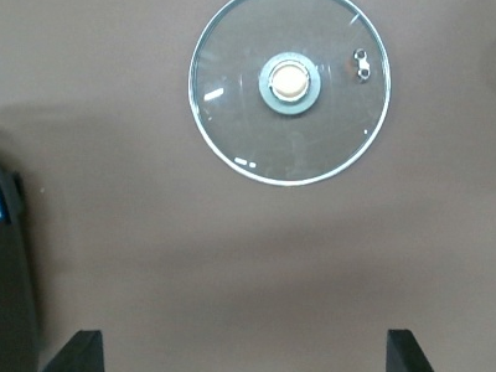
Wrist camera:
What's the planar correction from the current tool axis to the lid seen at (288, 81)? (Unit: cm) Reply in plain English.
Aligning the claw with the lid seen at (288, 81) in the gripper's frame takes 2.3cm right and 11.6cm up.

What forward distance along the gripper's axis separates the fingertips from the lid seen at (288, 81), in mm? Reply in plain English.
The axial distance from the jaws to the lid seen at (288, 81) is 392mm.

